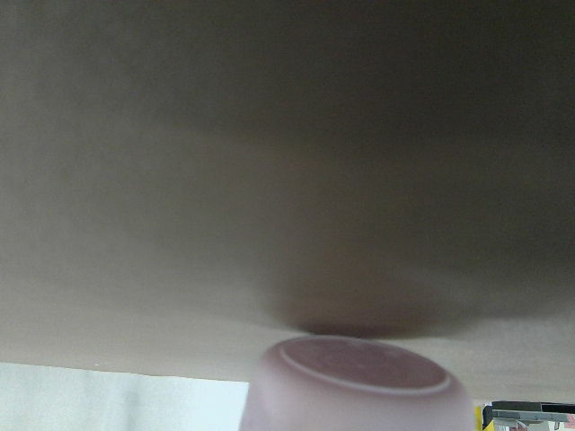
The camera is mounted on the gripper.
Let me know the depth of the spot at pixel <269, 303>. 0.097 metres
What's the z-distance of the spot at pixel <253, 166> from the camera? 0.039 metres
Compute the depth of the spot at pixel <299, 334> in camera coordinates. 0.136 metres
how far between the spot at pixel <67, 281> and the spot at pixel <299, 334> 0.072 metres
